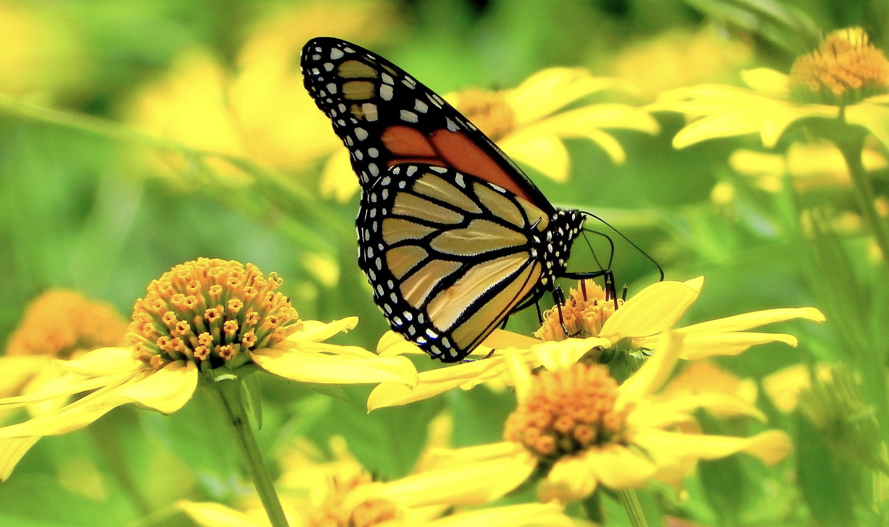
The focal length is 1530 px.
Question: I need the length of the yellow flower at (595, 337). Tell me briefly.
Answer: It measures roughly 7.6 cm.

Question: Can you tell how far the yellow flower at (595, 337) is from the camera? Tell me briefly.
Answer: Around 26.0 cm.

